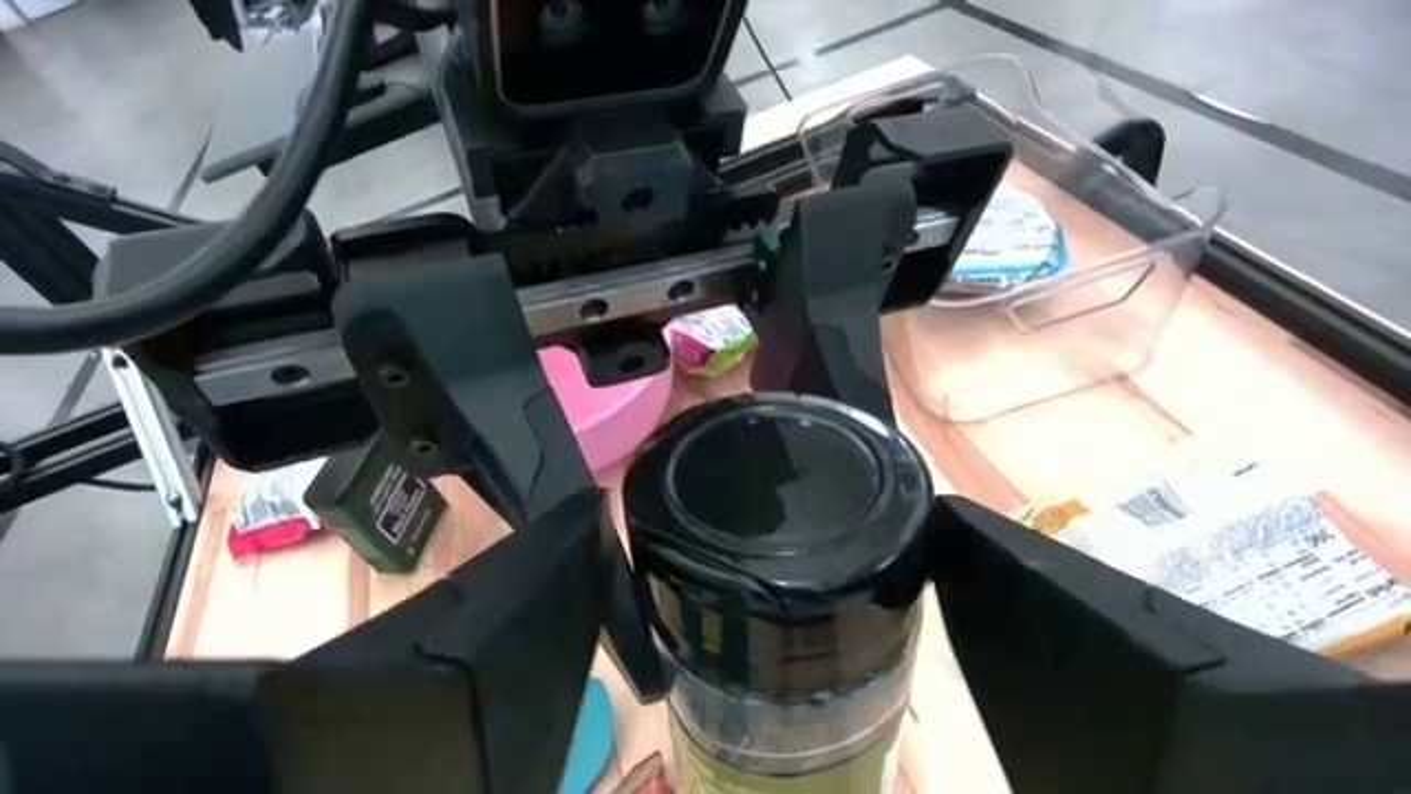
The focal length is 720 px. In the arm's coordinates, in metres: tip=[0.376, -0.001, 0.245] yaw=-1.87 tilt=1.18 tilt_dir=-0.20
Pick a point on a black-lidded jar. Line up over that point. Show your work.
Black-lidded jar: at (777, 488)
Going straight down, the gripper lands at: (775, 522)
Offset right in the picture ≈ 0.002 m
Offset up in the picture ≈ -0.002 m
Picture right, in the arm's axes = (cos(yaw), sin(yaw)) = (cos(-1.87), sin(-1.87)) = (-0.295, -0.956)
Picture up, in the arm's axes = (-sin(yaw), cos(yaw)) = (0.956, -0.295)
Move = offset right × picture right + offset up × picture up = 0.002 × (-0.295, -0.956) + (-0.002) × (0.956, -0.295) = (-0.003, -0.001) m
Goal = tip + move = (0.376, -0.001) + (-0.003, -0.001) = (0.373, -0.002) m
Distance to move = √((-0.003)² + (-0.001)²) = 0.003 m
Lined up to begin with (within 0.02 m)? 0.003 < 0.02, so yes
